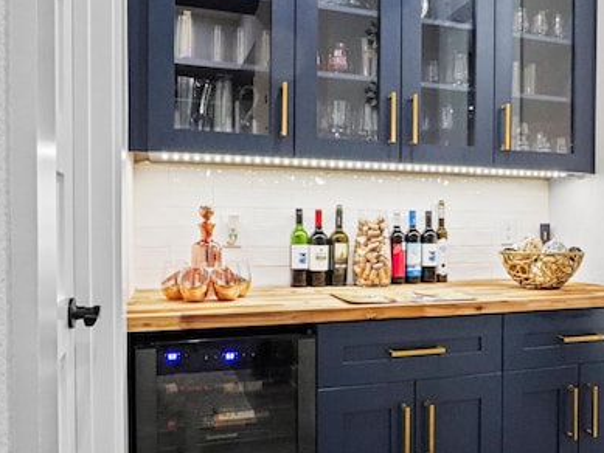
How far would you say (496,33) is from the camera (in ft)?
7.61

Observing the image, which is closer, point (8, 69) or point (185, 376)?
point (8, 69)

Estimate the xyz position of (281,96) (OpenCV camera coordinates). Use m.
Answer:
(-0.07, -0.45, 2.09)

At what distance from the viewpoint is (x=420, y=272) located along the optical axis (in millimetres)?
2482

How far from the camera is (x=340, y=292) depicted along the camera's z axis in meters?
2.22

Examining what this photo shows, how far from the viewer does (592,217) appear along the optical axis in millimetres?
2481

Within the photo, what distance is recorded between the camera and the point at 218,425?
5.71 feet

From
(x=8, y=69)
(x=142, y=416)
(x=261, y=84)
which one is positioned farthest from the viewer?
(x=261, y=84)

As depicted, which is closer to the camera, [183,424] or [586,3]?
[183,424]

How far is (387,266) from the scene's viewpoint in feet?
7.96

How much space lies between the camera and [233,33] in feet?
6.95

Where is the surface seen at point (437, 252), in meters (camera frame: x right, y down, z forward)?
(0.58, 0.11, 2.50)

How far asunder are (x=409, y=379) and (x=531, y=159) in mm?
1111

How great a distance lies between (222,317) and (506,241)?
1546 millimetres

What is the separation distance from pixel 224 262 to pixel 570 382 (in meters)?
1.30

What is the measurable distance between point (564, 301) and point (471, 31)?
3.68 ft

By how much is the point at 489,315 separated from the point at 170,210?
1249 mm

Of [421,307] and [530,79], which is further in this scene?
[530,79]

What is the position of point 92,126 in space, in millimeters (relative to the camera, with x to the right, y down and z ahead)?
(-478, -230, 1426)

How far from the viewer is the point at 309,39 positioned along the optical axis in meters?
2.12

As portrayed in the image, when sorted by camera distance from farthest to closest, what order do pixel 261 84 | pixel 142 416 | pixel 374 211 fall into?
pixel 374 211 > pixel 261 84 > pixel 142 416

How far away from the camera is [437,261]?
2499 millimetres

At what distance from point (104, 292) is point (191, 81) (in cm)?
89
